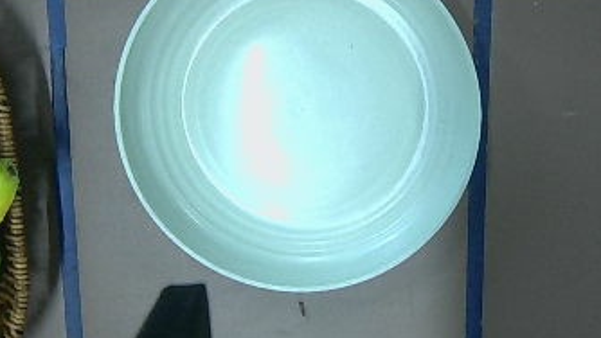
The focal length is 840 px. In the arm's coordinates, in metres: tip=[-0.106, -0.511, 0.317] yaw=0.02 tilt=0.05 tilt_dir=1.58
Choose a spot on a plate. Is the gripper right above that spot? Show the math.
Plate: pixel (297, 83)
Going straight down, the gripper lands at: (434, 82)
Offset right in the image ≈ -0.076 m
Offset up in the image ≈ 0.001 m
Image right, in the arm's axes = (cos(yaw), sin(yaw)) = (cos(0.02), sin(0.02)) = (1.000, 0.020)
Image up, in the arm's axes = (-sin(yaw), cos(yaw)) = (-0.020, 1.000)
Move = offset right × image right + offset up × image up = -0.076 × (1.000, 0.020) + 0.001 × (-0.020, 1.000) = (-0.076, -0.001) m
Target = tip + move = (-0.106, -0.511) + (-0.076, -0.001) = (-0.182, -0.512) m
Length of the move = √((-0.076)² + (-0.001)²) = 0.076 m
Lined up (within 0.02 m)? 0.076 ≥ 0.02, so no
